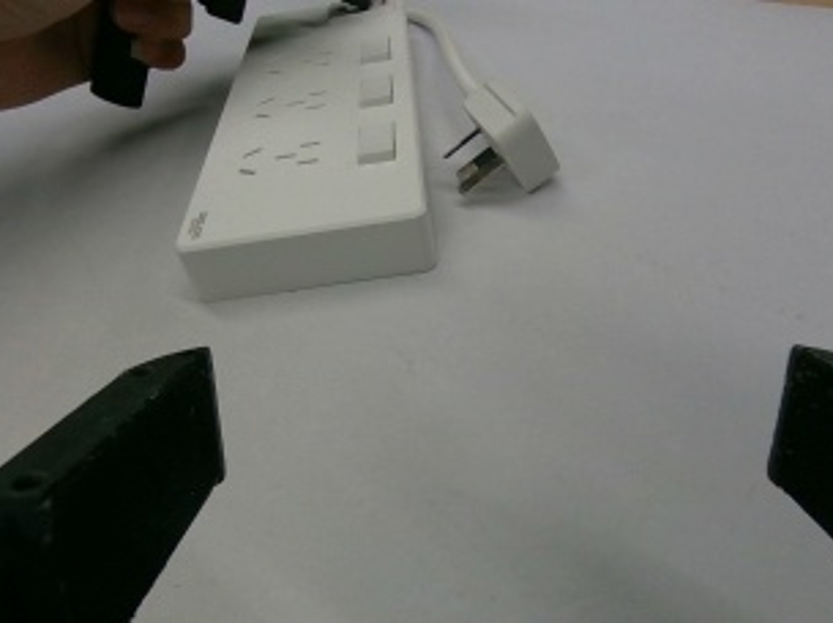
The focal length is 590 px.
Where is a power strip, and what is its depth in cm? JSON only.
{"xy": [307, 217], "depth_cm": 19.6}
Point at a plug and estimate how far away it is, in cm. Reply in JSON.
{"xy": [520, 151], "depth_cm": 21.3}
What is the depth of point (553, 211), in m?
0.22
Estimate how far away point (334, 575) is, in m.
0.14
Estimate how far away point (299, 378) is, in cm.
18.1
